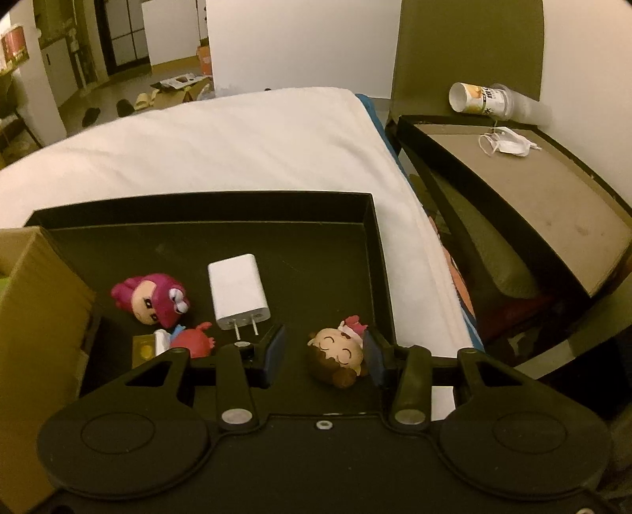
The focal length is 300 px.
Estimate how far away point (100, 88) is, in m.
1.825
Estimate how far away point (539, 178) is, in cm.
38.5
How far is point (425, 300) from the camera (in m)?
0.206
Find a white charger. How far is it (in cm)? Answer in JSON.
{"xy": [238, 291], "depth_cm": 19.7}
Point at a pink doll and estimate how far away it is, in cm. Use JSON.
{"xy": [152, 299], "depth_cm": 17.4}
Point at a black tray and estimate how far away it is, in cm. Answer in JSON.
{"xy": [316, 253], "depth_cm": 24.3}
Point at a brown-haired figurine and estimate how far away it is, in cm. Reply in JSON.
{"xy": [339, 354], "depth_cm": 16.4}
